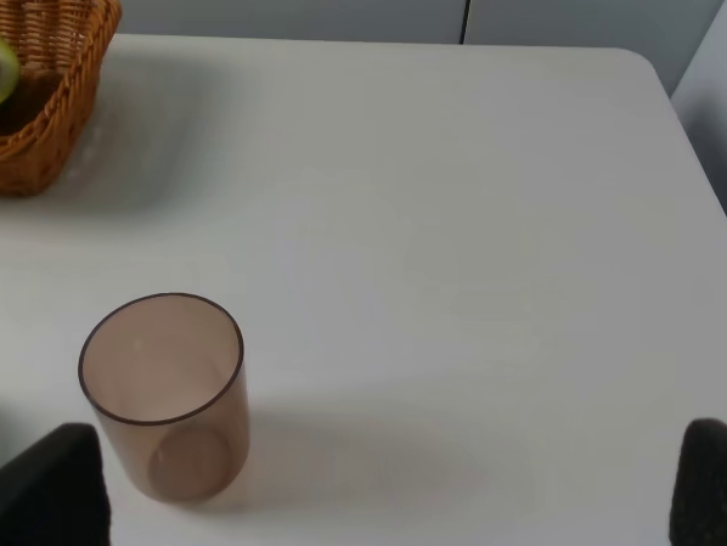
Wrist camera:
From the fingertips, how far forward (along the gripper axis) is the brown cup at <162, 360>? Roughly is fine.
around 0.22 metres
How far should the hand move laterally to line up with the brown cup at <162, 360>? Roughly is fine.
0.10 metres left
